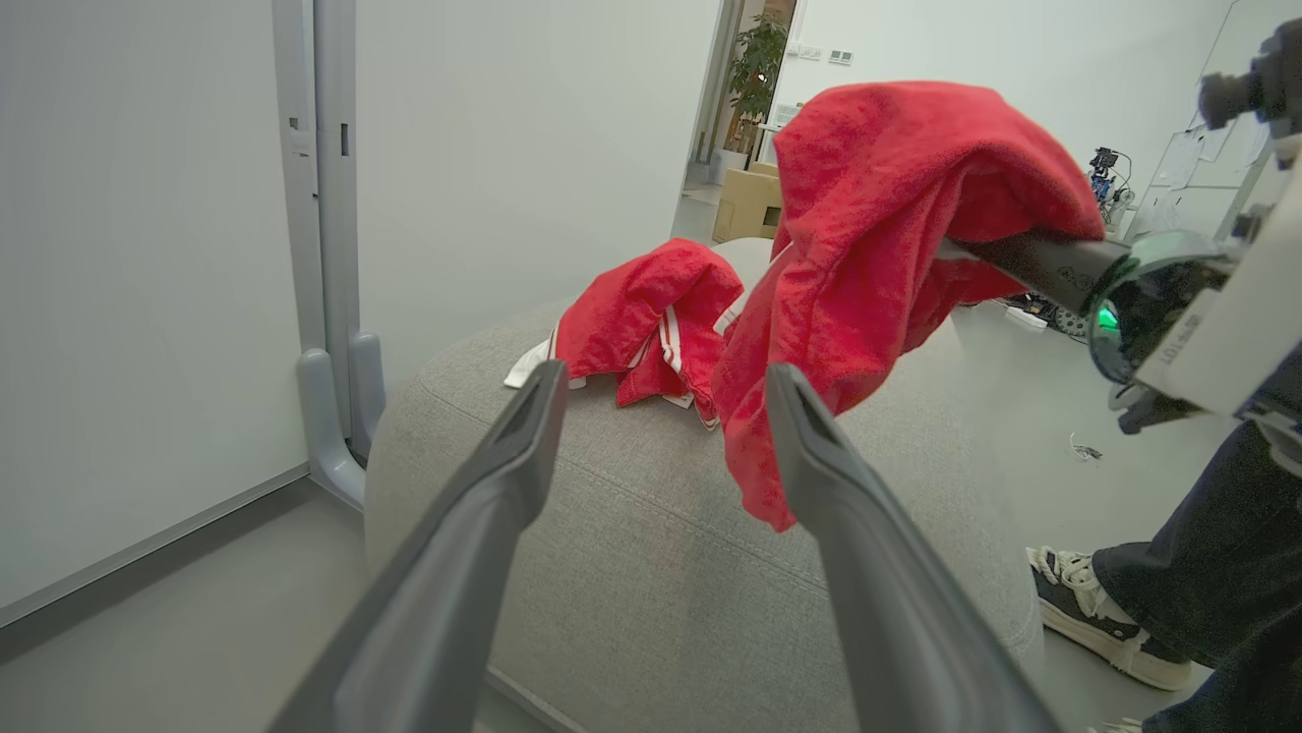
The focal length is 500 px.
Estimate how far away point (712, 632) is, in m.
0.31
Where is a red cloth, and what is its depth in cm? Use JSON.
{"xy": [635, 329], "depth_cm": 37.9}
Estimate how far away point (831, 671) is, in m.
0.29
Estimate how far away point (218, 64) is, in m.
0.42
